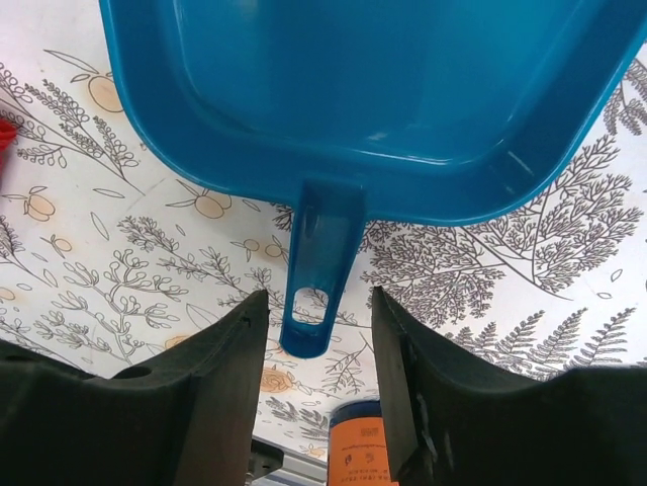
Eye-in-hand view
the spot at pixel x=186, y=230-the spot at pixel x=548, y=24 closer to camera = the spot at pixel x=548, y=24
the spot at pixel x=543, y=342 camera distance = 19.1 centimeters
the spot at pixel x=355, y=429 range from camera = 22.5 centimeters
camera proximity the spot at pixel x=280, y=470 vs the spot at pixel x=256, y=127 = the spot at pixel x=256, y=127
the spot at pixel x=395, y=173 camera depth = 12.3 centimeters
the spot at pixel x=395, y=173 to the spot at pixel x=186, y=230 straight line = 8.4 centimeters
